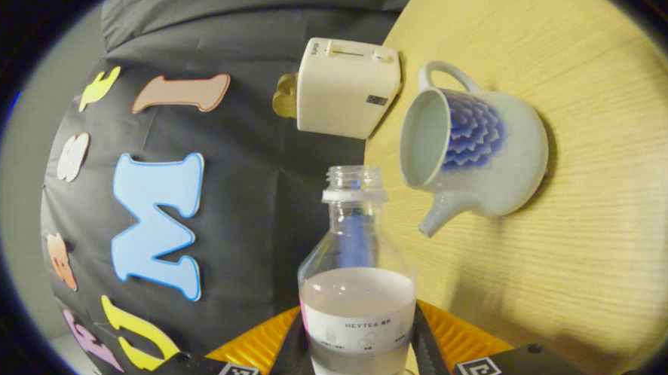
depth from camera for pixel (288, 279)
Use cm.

47.7 centimeters.

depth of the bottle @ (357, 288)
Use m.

0.096 meters.

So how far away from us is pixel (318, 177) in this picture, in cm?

51.5 centimeters.

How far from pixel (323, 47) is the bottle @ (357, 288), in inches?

14.3 inches.

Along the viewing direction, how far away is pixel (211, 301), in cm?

44.3 centimeters.

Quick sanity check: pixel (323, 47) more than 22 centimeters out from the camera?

Yep.

